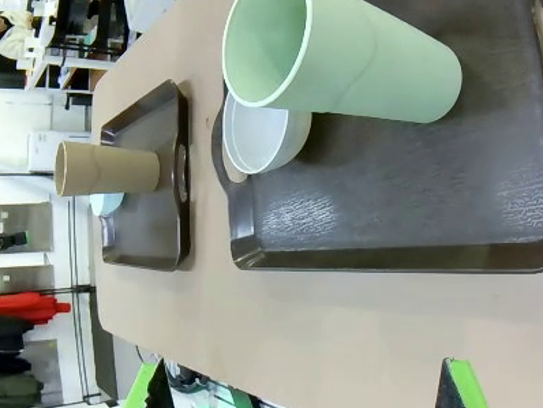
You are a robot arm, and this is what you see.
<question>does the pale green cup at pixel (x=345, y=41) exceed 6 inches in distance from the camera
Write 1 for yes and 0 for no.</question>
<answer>1</answer>
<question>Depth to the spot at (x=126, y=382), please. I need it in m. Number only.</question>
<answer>3.641</answer>
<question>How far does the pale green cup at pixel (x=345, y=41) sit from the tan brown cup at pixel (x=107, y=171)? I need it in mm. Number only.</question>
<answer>553</answer>
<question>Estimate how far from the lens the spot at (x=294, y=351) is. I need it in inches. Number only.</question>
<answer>20.2</answer>
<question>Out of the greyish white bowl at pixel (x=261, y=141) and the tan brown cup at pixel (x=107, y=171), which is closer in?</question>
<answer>greyish white bowl</answer>
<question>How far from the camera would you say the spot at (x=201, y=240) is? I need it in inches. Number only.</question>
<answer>26.9</answer>
